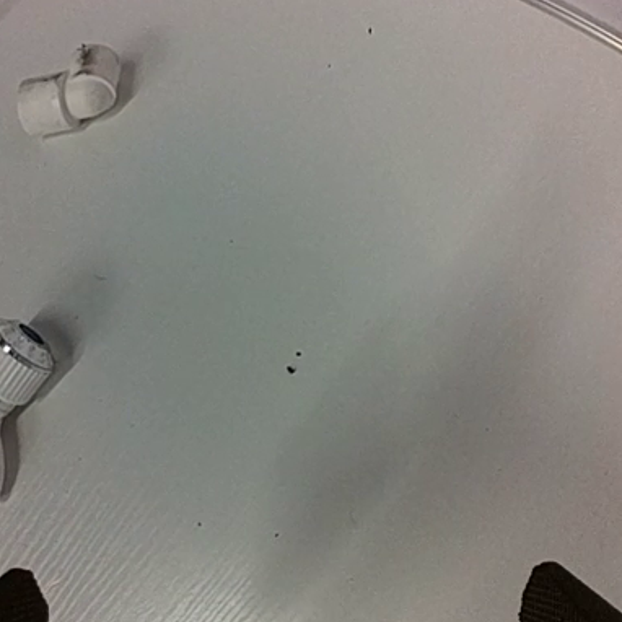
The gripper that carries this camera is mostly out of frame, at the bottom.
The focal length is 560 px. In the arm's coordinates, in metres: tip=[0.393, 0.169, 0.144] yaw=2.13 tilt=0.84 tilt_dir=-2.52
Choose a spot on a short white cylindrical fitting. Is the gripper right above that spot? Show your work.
Short white cylindrical fitting: pixel (44, 114)
Where the gripper would land: (313, 559)
Error right in the picture ≈ -0.153 m
Error up in the picture ≈ 0.240 m
Picture right, in the arm's axes = (cos(yaw), sin(yaw)) = (cos(2.13), sin(2.13)) = (-0.531, 0.848)
Picture up, in the arm's axes = (-sin(yaw), cos(yaw)) = (-0.848, -0.531)
Move = error right · picture right + error up · picture up = -0.153 · (-0.531, 0.848) + 0.240 · (-0.848, -0.531) = (-0.122, -0.257) m
Goal = tip + move = (0.393, 0.169) + (-0.122, -0.257) = (0.271, -0.088) m
Distance to move = √((-0.122)² + (-0.257)²) = 0.284 m
Lined up (within 0.02 m)? 0.284 ≥ 0.02, so no
